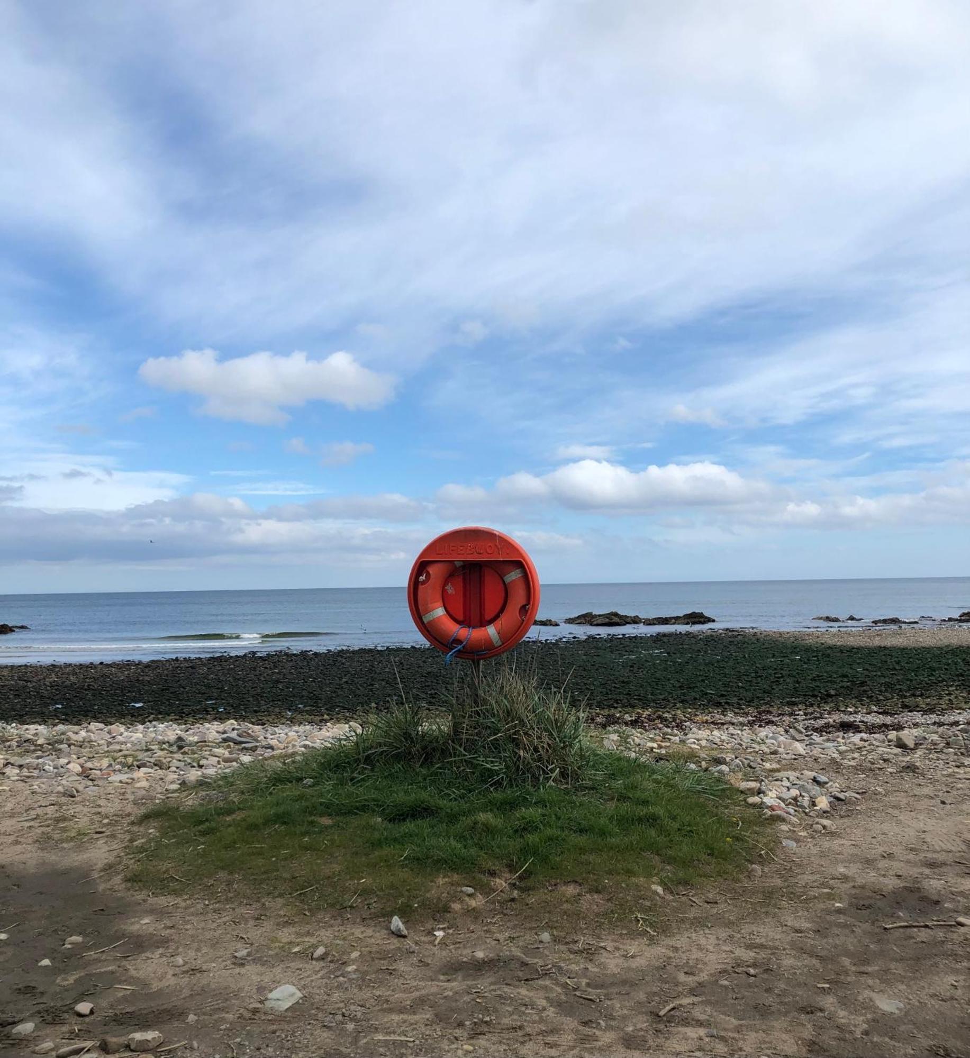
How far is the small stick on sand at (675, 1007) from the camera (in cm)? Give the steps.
Edges: (656, 1015), (699, 997)
Physical span ≈ 19.5 cm
Span in the image = √((699 − 656)² + (1015 − 997)²) = 47 px
Focal length ≈ 830 px
Distance from the camera = focal length × physical span ÷ span in the image = 830 × 19.5 ÷ 47 = 344.4 cm
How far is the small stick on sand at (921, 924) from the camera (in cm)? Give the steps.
Edges: (882, 926), (959, 923)
Physical span ≈ 38.9 cm
Span in the image = √((959 − 882)² + (926 − 923)²) = 77 px
Distance from the camera = focal length × physical span ÷ span in the image = 830 × 38.9 ÷ 77 = 419.3 cm
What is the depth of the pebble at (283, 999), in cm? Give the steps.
Edges: (266, 1009), (297, 988)
Physical span ≈ 16.1 cm
Span in the image = √((297 − 266)² + (1009 − 988)²) = 37 px
Distance from the camera = focal length × physical span ÷ span in the image = 830 × 16.1 ÷ 37 = 361.2 cm
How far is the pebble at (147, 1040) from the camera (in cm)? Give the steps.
Edges: (126, 1043), (163, 1039)
Physical span ≈ 14.7 cm
Span in the image = √((163 − 126)² + (1043 − 1039)²) = 37 px
Distance from the camera = focal length × physical span ÷ span in the image = 830 × 14.7 ÷ 37 = 329.8 cm
